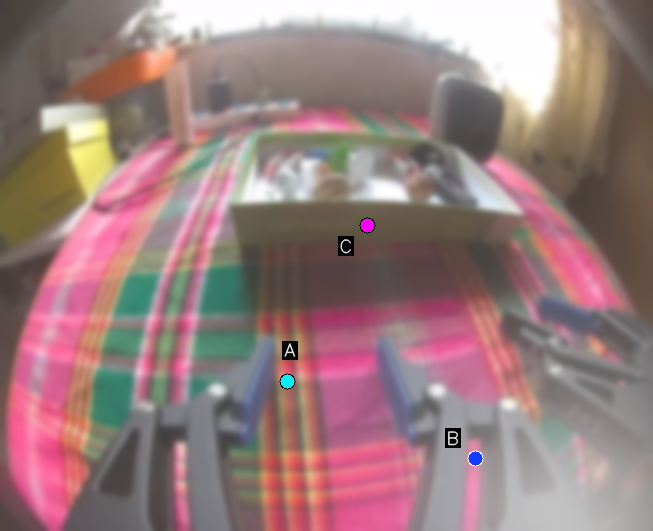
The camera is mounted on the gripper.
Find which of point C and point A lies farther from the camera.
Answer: point C
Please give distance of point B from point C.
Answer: 158 millimetres
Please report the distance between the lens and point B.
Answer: 87 millimetres
